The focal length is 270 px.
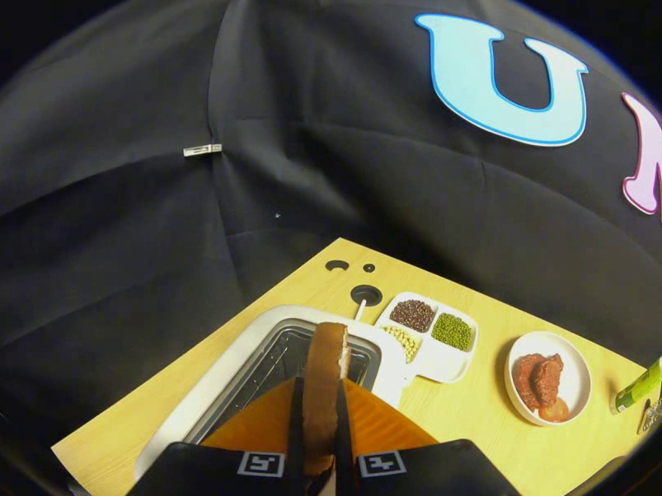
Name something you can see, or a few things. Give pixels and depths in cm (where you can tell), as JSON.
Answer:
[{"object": "white divided tray", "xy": [448, 365], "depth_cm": 31.3}, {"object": "bread", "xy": [326, 381], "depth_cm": 10.5}, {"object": "white plate", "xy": [575, 365]}, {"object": "table", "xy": [489, 439], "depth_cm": 20.9}, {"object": "toaster", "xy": [250, 357], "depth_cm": 16.3}, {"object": "green bottle", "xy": [642, 386]}]

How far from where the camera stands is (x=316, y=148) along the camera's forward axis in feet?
1.940

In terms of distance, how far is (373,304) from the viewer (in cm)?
43.8

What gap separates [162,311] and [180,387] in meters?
0.466

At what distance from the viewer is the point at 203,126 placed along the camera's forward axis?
0.591 metres

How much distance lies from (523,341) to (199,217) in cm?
81.1

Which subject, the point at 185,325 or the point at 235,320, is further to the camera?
the point at 185,325

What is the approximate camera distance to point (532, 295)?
45.2 cm

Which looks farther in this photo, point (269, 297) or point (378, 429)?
point (269, 297)

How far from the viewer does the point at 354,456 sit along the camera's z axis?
6.4 cm

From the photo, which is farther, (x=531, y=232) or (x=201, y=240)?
(x=201, y=240)

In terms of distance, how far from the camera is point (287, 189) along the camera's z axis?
684mm

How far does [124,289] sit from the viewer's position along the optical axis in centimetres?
54.0

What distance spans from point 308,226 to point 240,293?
0.350 m

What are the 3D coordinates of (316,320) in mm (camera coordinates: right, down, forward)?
(-11, 62, 195)

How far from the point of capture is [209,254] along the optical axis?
74.4 cm

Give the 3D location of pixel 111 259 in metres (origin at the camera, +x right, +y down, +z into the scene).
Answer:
(-0.529, 0.012, 0.498)

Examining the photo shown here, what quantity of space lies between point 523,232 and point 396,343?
0.422 metres
